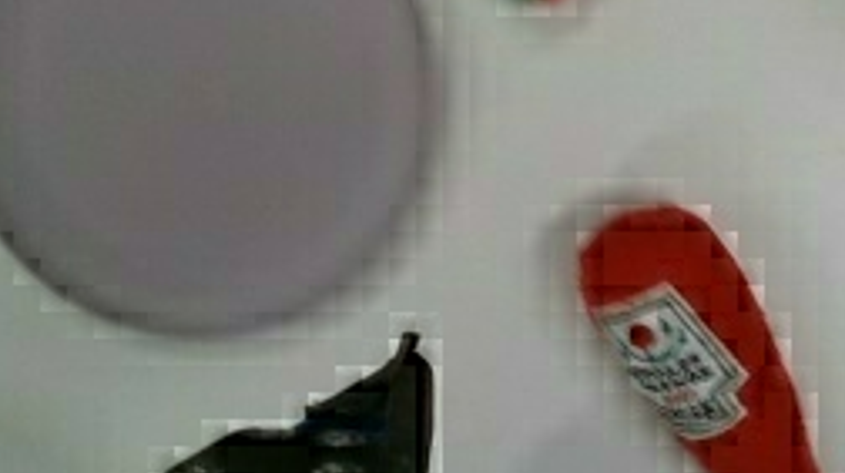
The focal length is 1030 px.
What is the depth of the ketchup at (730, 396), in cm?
46.8
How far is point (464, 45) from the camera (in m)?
0.49
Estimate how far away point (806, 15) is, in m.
0.51
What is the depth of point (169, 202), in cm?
47.4
